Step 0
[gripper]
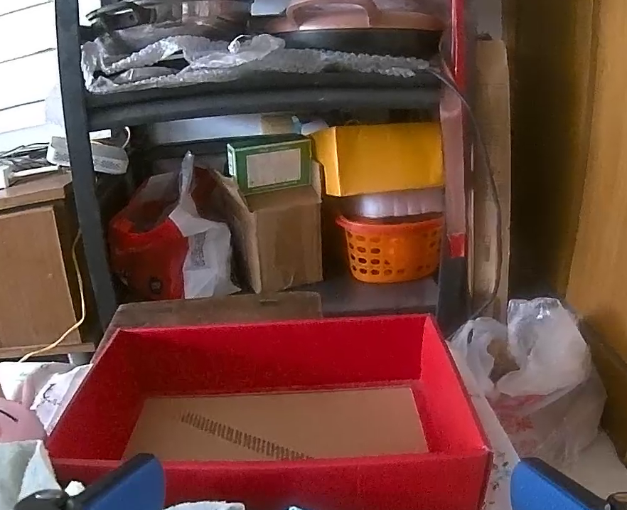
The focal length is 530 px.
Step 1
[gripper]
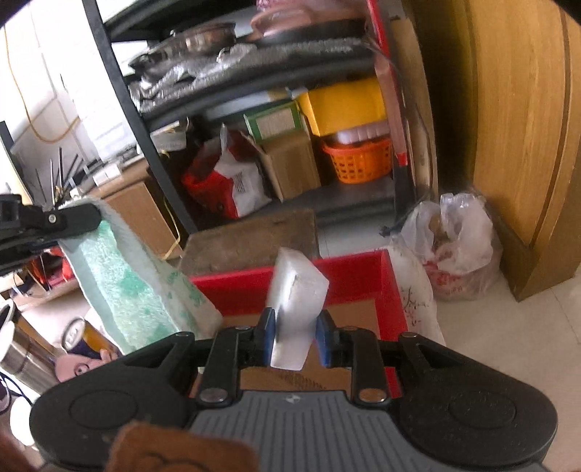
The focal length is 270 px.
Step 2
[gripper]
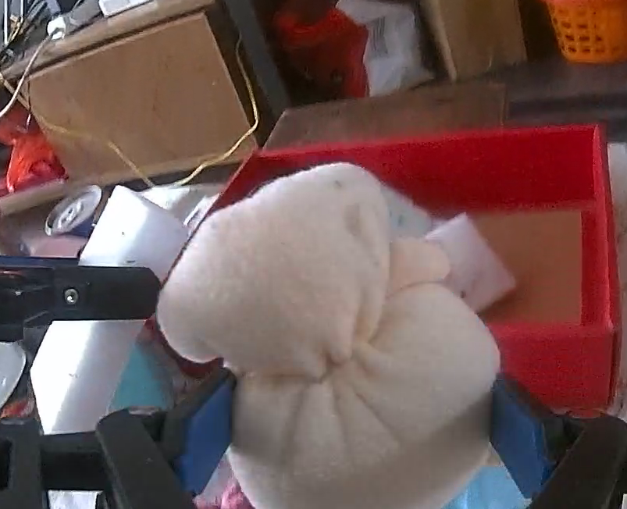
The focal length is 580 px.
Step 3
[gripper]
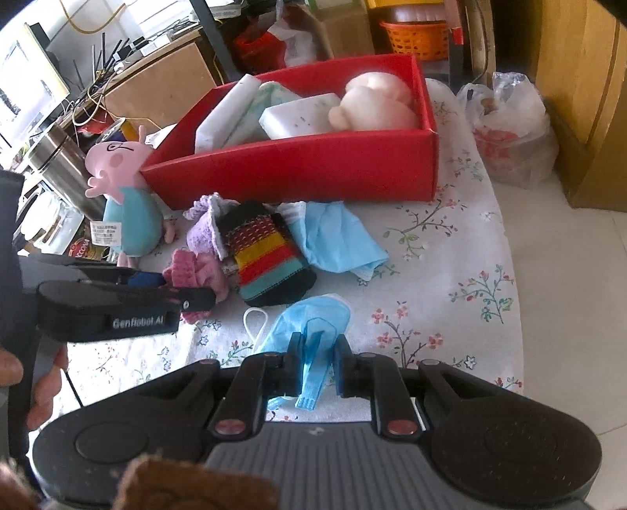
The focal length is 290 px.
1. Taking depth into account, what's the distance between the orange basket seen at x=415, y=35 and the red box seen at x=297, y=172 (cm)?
67.3 centimeters
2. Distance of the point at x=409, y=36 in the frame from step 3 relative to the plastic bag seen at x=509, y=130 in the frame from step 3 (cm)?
42.1 centimeters
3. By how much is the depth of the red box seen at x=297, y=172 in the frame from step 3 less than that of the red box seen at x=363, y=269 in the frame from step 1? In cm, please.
6.8 centimeters
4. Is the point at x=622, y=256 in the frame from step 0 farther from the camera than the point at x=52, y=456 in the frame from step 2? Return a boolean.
True
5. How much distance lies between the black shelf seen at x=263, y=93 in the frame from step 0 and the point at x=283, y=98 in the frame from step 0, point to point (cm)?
2.9 centimeters
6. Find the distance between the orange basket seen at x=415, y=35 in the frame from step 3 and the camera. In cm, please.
53.7 centimeters
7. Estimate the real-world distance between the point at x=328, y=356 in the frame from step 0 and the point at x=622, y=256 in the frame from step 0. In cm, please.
54.1 centimeters
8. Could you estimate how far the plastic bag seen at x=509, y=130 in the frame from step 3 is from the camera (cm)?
36.7 centimeters
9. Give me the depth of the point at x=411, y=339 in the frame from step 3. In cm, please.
19.2 centimeters
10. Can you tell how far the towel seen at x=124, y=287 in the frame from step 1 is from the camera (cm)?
15.7 centimeters
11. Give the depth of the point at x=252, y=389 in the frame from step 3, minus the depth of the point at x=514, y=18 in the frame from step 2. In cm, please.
-70.1 centimeters
